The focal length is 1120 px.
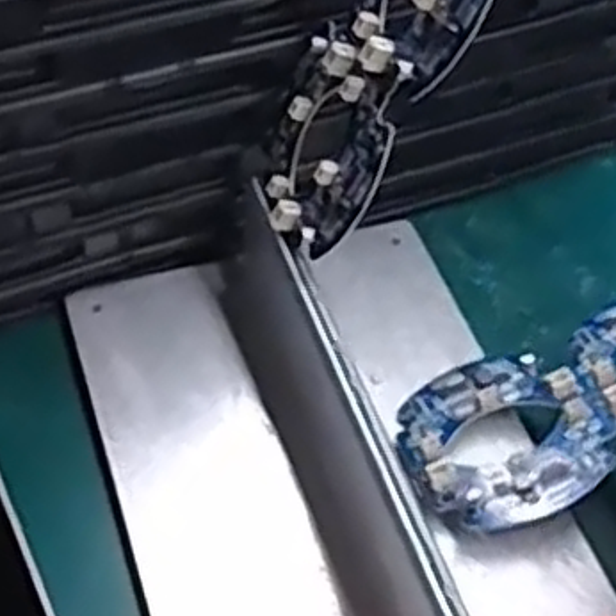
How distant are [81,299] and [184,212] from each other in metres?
0.05

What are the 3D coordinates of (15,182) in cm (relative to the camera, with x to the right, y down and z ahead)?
(-9.5, -4.1, 36.6)

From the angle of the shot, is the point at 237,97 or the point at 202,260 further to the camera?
the point at 202,260

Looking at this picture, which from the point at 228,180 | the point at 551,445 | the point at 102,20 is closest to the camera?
the point at 102,20

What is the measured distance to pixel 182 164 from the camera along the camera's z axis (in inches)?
15.37

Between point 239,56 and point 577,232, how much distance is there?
0.18 metres

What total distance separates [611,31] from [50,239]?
0.778ft

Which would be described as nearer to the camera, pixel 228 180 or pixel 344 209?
pixel 344 209

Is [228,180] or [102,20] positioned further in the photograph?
[228,180]

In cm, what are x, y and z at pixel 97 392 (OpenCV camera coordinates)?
(-7.3, 2.9, 39.1)

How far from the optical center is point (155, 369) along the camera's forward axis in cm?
39.6

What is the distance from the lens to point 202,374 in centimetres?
39.5

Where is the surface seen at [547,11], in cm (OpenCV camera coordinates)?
(9.1, -11.3, 42.2)

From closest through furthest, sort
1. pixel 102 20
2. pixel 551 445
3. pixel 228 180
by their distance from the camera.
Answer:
1. pixel 102 20
2. pixel 551 445
3. pixel 228 180

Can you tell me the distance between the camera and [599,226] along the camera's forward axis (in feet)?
1.55

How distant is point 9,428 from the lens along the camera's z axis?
395 mm

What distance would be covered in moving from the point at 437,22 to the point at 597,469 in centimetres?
15.2

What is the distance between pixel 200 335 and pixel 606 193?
7.81 inches

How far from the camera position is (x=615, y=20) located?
1.455 ft

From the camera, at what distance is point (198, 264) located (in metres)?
0.43

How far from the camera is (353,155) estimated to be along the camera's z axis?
13.19 inches

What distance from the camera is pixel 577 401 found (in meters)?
0.37

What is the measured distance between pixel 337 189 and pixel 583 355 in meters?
0.11
